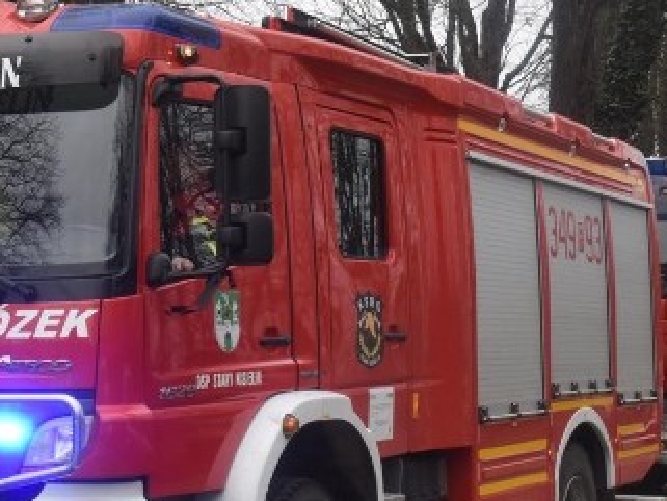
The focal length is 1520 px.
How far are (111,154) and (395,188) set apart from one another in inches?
83.9

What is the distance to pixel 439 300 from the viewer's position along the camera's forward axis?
787 cm

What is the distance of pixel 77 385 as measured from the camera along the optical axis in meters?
5.53

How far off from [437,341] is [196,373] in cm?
218

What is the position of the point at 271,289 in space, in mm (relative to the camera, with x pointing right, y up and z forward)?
(-262, -169, 6479)

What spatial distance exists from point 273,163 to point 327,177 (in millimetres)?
503

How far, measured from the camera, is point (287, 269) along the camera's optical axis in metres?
6.61

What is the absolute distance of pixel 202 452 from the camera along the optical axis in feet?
19.3

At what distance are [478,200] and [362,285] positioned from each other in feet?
4.71

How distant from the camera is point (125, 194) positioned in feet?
18.8

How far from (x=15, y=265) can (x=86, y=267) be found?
29cm

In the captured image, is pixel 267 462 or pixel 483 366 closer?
pixel 267 462

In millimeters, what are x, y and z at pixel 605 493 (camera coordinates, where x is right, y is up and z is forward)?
(1853, -1653, 10219)

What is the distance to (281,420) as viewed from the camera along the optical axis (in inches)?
244

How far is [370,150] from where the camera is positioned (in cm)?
744

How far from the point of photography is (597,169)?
1045 centimetres

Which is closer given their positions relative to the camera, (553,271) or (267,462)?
(267,462)

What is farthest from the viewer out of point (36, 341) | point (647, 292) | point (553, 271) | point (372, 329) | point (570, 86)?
point (570, 86)

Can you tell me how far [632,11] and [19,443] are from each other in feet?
55.8

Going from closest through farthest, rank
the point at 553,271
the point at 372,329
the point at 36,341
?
the point at 36,341 < the point at 372,329 < the point at 553,271

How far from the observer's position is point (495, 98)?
874 cm

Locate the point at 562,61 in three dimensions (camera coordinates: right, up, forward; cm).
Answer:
(295, 243, 1970)

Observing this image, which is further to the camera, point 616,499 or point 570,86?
point 570,86
